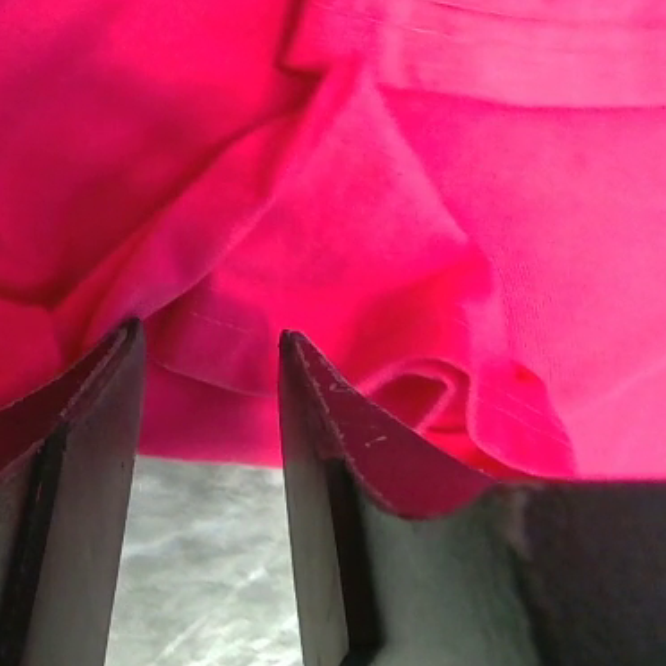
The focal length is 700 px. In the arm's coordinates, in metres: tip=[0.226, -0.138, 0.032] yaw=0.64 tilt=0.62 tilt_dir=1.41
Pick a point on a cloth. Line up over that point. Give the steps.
Cloth: at (441, 101)
Going straight down, the gripper lands at: (194, 323)
Gap right in the picture ≈ 0.068 m
Gap up in the picture ≈ 0.041 m
Picture right, in the arm's axes = (cos(yaw), sin(yaw)) = (cos(0.64), sin(0.64)) = (0.802, 0.597)
Picture up, in the arm's axes = (-sin(yaw), cos(yaw)) = (-0.597, 0.802)
Move = gap right × picture right + gap up × picture up = 0.068 × (0.802, 0.597) + 0.041 × (-0.597, 0.802) = (0.030, 0.073) m
Target = tip + move = (0.226, -0.138) + (0.030, 0.073) = (0.256, -0.065) m
Length of the move = √(0.030² + 0.073²) = 0.079 m
Lined up before the move (within 0.02 m)? 0.079 ≥ 0.02, so no
